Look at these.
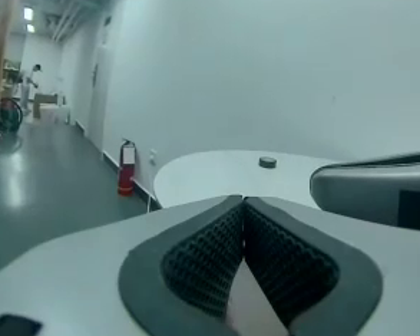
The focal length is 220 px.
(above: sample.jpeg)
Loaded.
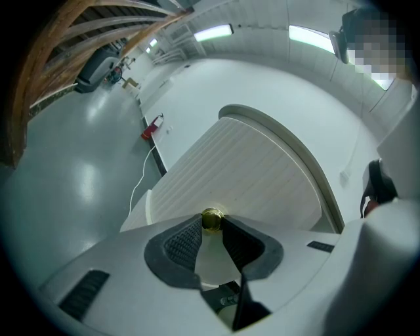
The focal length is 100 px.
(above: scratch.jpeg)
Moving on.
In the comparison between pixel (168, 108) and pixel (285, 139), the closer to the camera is pixel (285, 139).
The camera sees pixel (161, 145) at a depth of 4.1 feet.
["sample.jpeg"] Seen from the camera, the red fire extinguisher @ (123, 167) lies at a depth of 5.9 feet.
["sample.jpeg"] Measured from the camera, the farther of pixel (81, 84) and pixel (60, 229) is pixel (81, 84).
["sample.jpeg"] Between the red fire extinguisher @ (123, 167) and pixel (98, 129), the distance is 4.3 feet.
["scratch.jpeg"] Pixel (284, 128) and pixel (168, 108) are 6.2 feet apart.
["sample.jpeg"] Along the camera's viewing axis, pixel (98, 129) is 9.0 feet out.
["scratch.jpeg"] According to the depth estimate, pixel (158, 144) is 4.2 feet from the camera.
